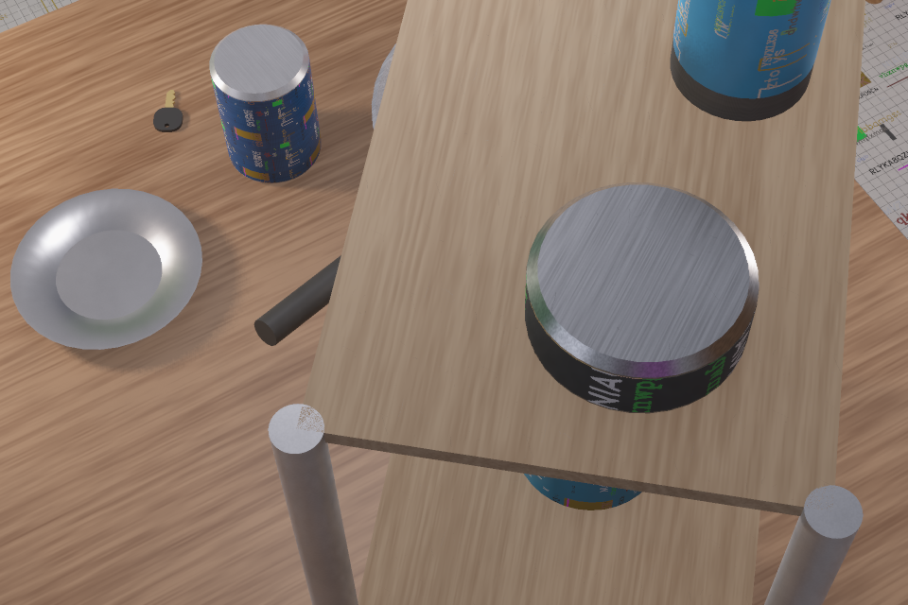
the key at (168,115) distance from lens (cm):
129.8
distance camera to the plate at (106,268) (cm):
122.0
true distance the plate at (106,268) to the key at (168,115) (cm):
15.1
